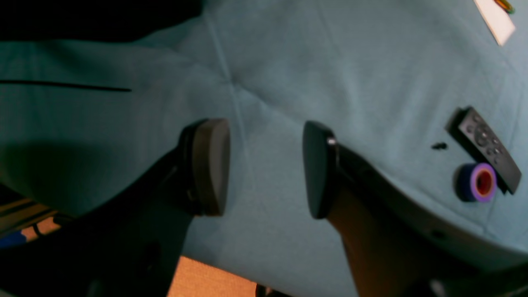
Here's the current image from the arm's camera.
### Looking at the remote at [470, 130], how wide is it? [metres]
0.039 metres.

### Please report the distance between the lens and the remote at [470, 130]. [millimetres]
289 millimetres.

